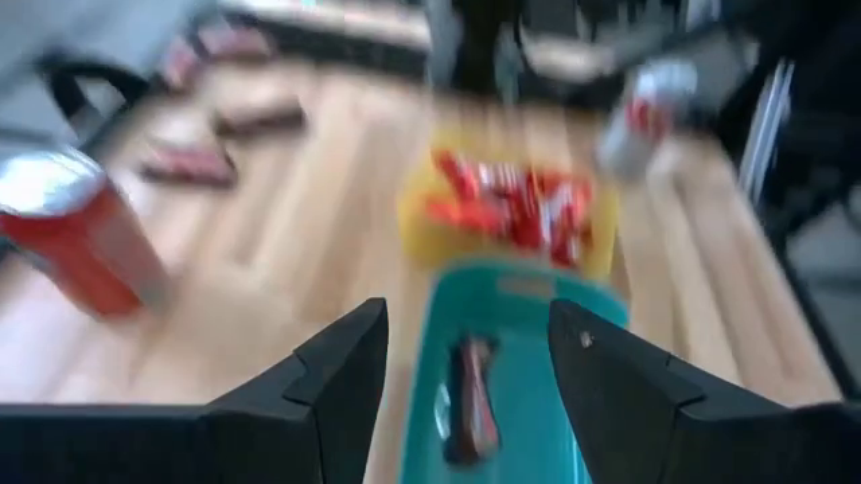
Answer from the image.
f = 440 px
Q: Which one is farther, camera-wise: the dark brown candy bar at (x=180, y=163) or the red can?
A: The dark brown candy bar is further.
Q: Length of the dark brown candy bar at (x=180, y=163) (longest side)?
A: Looks like 0.089 meters.
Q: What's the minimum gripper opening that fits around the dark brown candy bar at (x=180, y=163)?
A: I'd estimate 0.038 meters.
